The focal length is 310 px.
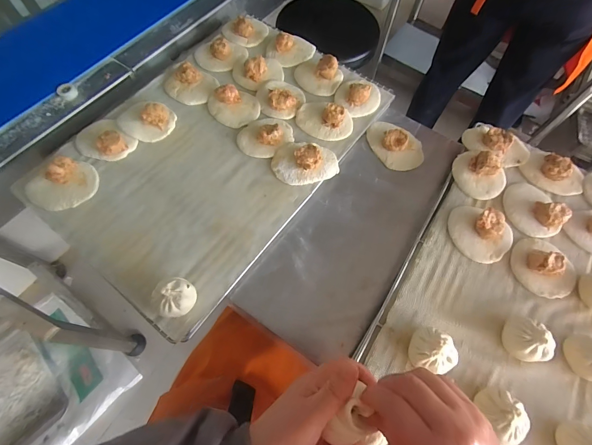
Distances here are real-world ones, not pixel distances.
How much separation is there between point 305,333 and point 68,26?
93.8 centimetres

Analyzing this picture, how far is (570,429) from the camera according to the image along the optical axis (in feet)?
1.193

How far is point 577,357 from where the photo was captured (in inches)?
15.78

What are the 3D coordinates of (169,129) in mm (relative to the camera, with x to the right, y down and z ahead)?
(-227, -167, 565)

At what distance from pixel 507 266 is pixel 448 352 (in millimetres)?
187

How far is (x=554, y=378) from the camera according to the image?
40.3cm

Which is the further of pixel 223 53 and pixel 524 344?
pixel 223 53

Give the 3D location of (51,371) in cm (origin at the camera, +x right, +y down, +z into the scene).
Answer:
(-86.8, 52.9, 111.3)

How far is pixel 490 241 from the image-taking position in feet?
1.568

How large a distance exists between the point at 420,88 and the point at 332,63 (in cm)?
73.9

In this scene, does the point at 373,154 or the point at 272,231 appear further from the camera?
the point at 373,154

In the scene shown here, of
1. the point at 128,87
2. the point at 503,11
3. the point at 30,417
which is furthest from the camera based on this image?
the point at 30,417

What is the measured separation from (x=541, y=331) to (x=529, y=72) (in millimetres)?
917

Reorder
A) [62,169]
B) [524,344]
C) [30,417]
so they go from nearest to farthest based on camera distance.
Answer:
[524,344] < [62,169] < [30,417]

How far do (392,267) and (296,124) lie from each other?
30.7cm

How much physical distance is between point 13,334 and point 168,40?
1.177 meters

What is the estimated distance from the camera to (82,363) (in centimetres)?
108.9

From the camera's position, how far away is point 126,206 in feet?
1.639

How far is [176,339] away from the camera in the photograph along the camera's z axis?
424mm

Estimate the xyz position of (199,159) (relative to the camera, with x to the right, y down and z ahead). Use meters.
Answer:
(-0.168, -0.109, 0.542)

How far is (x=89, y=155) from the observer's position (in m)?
0.526

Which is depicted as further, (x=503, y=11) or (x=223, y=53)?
(x=503, y=11)

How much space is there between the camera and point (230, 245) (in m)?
0.486
